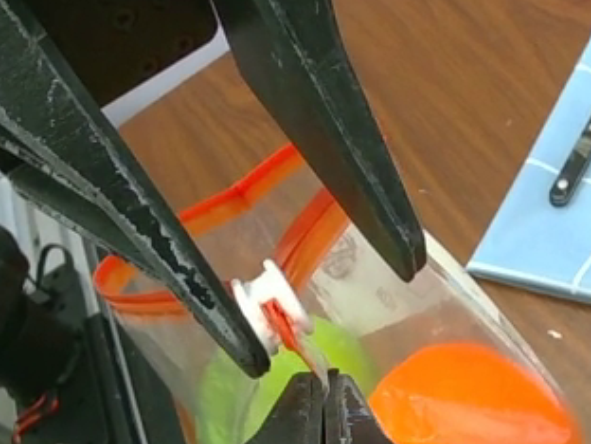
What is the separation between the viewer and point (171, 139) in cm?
69.3

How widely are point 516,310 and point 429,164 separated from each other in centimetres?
14.3

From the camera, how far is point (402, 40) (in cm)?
62.8

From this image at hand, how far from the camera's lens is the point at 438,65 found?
1.932 feet

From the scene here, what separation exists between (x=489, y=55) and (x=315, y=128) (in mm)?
468

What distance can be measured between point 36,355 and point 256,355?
427 millimetres

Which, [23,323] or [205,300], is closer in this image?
[205,300]

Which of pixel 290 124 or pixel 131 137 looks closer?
pixel 290 124

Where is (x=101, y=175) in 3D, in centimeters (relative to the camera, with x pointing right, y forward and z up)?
(-3.1, 12.2, 0.7)

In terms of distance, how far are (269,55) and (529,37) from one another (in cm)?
47.0

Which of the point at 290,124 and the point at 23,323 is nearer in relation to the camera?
the point at 290,124

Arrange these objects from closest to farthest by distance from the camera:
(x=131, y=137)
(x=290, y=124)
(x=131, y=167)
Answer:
(x=131, y=167) → (x=290, y=124) → (x=131, y=137)

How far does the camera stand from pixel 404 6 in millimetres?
658

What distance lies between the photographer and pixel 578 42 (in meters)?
0.535

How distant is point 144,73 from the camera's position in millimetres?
181

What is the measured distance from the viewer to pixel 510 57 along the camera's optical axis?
55.7cm

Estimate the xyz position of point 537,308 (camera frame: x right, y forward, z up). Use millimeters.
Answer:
(139, 419, -49)

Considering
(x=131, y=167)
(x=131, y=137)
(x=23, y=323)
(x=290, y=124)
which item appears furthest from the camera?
(x=131, y=137)

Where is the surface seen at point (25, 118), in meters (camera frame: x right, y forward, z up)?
(-0.042, 0.119, 0.016)

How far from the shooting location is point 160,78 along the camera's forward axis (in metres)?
0.747

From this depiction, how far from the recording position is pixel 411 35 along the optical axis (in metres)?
0.628

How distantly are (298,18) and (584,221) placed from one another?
35.7cm
